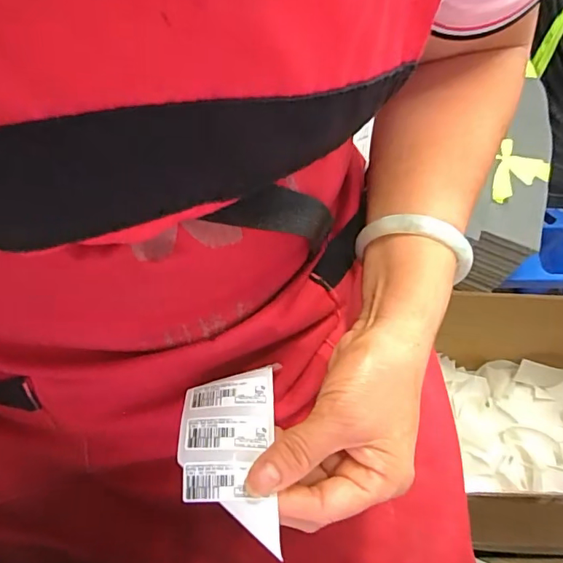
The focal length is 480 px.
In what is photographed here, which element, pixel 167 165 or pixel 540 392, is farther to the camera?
pixel 540 392

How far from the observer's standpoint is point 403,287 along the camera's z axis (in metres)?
0.28

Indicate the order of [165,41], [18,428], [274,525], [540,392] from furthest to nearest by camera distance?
[540,392] → [18,428] → [274,525] → [165,41]

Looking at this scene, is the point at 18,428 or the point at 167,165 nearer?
the point at 167,165

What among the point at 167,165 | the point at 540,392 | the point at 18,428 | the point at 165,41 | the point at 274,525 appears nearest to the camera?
the point at 165,41

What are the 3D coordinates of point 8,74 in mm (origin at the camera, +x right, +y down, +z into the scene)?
(-84, -63, 148)

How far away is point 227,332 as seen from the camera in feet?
0.91

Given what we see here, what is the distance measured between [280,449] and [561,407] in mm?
962

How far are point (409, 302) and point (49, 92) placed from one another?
19.8 centimetres

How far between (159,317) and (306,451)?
106mm

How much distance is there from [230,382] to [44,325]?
0.11m

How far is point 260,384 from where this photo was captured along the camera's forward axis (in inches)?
10.71

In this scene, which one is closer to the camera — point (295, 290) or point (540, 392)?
point (295, 290)

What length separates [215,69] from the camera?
0.18 m

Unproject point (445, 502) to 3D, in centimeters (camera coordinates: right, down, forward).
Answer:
(12.4, 17.1, 36.5)

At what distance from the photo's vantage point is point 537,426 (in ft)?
3.25

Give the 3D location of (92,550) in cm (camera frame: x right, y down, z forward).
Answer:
(-14.7, 21.0, 34.4)

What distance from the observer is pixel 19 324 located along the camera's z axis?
227mm

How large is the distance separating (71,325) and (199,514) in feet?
0.79

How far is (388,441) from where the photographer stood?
9.44 inches

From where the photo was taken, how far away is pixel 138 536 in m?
0.37

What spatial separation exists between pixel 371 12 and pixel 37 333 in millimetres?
204

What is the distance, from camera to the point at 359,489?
0.783 feet
